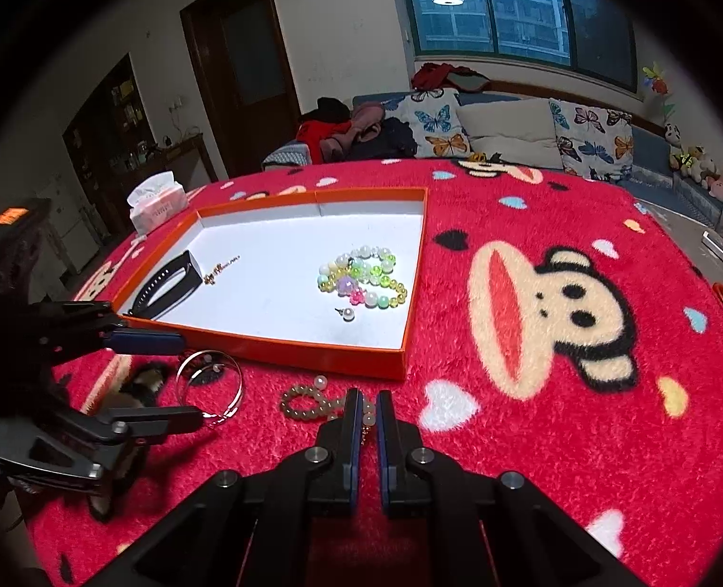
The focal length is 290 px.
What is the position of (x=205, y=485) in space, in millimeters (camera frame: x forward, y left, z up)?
(58, 43, -50)

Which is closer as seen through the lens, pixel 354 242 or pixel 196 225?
pixel 354 242

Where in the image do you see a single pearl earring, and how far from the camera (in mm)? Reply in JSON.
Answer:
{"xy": [348, 315], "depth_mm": 198}

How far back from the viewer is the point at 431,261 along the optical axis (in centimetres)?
23.3

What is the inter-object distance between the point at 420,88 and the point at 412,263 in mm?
1829

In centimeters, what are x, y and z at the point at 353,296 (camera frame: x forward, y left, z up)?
(20.9, 0.6, -0.2)

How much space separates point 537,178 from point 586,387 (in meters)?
0.318

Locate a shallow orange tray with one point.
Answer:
[404, 323]

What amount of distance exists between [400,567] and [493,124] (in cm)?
181.2

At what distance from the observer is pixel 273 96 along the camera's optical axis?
1.911 metres

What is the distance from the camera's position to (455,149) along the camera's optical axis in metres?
1.394

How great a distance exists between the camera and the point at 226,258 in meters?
0.286

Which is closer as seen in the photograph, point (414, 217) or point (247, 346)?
point (247, 346)

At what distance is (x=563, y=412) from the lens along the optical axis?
0.397 ft

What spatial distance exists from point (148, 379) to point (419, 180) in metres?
0.369

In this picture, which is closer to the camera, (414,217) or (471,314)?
(471,314)

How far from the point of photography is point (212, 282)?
259mm

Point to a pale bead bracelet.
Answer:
[309,402]

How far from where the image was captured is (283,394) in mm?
164

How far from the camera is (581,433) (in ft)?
0.356
